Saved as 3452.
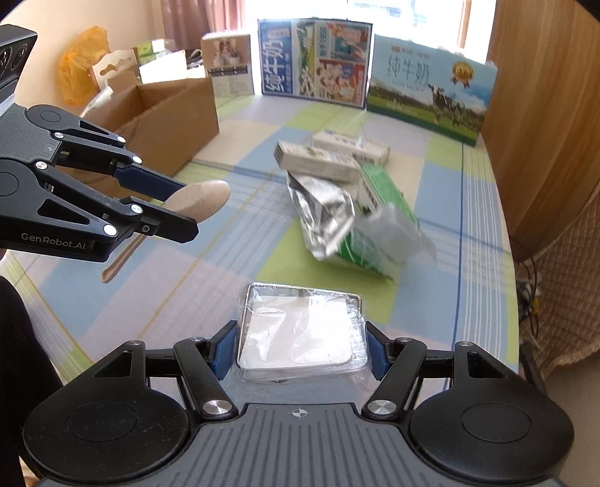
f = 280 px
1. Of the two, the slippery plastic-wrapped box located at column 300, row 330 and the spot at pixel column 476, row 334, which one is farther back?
The spot at pixel column 476, row 334.
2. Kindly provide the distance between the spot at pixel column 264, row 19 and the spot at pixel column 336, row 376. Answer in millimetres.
723 millimetres.
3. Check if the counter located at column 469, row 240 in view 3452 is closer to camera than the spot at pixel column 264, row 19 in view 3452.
Yes.
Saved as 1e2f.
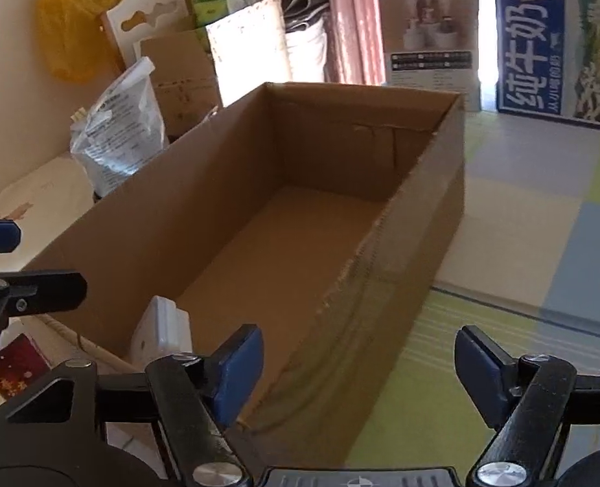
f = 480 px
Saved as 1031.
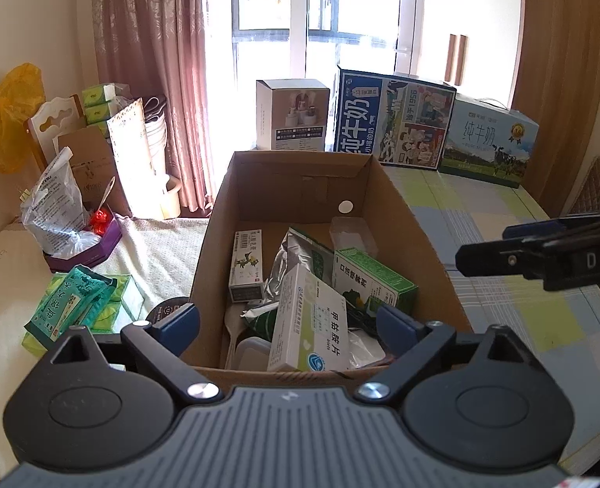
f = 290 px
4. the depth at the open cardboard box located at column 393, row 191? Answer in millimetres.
348 millimetres.
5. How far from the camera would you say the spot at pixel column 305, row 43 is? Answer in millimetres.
1367 millimetres.
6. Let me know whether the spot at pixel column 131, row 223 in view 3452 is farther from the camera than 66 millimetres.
Yes.
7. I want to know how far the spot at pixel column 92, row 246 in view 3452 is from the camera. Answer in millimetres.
100 millimetres.
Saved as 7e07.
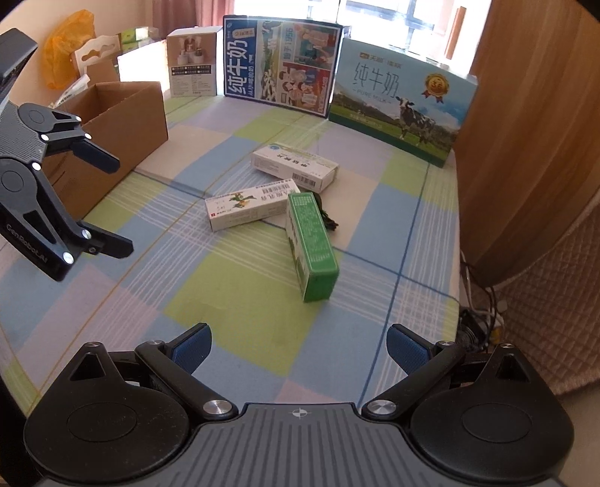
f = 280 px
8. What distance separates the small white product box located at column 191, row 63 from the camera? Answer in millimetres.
531 millimetres.
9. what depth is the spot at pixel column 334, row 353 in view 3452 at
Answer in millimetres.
114 millimetres.
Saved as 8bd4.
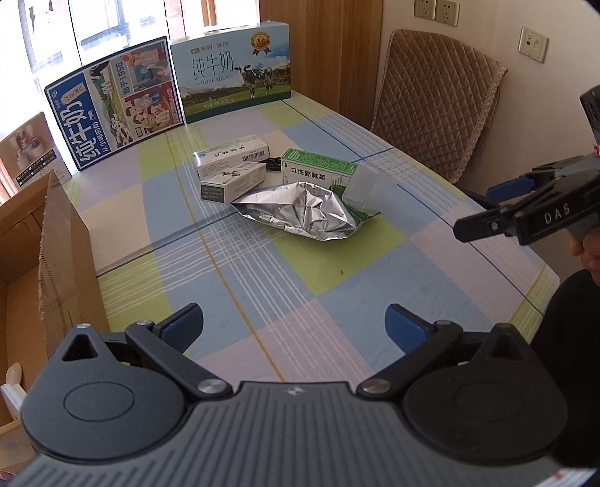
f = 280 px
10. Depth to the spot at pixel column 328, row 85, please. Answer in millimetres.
856 millimetres.
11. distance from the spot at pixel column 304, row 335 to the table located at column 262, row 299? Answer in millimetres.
60 millimetres.
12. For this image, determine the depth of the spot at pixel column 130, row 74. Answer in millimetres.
422 millimetres.
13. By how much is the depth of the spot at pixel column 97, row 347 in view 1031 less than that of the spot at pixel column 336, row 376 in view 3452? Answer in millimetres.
38 millimetres.
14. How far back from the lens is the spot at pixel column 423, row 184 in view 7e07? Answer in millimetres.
462 millimetres.
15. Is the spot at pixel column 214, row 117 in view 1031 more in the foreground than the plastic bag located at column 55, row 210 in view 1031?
No.
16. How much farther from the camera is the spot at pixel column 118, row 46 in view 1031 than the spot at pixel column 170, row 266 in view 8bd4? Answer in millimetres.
833 millimetres.
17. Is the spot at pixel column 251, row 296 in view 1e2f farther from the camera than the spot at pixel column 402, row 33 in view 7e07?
No.
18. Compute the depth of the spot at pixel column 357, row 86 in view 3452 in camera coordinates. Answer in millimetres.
549 millimetres.
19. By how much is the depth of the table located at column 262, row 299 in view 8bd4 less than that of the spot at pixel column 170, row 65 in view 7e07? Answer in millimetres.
236 millimetres.
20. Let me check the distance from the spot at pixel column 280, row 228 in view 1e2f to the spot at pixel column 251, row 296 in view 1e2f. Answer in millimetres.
93 millimetres.
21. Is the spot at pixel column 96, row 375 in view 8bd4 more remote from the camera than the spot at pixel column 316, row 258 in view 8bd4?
No.
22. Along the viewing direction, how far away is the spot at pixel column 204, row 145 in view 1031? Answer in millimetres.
1543 millimetres.
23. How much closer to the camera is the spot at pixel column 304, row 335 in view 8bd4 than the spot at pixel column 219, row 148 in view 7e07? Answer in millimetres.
201 millimetres.
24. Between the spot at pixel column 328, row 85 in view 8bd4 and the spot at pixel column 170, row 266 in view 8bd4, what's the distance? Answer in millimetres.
816 millimetres.
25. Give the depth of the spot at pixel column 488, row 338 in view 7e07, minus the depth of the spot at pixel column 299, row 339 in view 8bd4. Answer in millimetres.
258 millimetres.
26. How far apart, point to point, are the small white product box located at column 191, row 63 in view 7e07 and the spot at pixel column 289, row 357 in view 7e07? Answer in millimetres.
687 millimetres.
